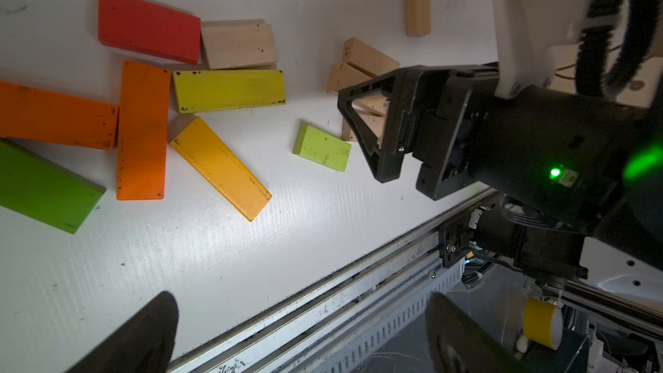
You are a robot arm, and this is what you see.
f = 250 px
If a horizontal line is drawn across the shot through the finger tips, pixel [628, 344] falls below it.
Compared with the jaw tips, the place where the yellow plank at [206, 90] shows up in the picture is higher.
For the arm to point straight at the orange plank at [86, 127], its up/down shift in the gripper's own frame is 4 cm up.
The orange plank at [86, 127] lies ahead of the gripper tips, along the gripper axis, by 9 cm.
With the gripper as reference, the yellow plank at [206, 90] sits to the left.
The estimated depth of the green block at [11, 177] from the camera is 14 cm.
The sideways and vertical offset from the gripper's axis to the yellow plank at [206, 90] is 7 cm left and 5 cm up.
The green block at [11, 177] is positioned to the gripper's left.
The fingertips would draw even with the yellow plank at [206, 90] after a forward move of 13 cm.
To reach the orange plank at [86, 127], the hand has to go left.
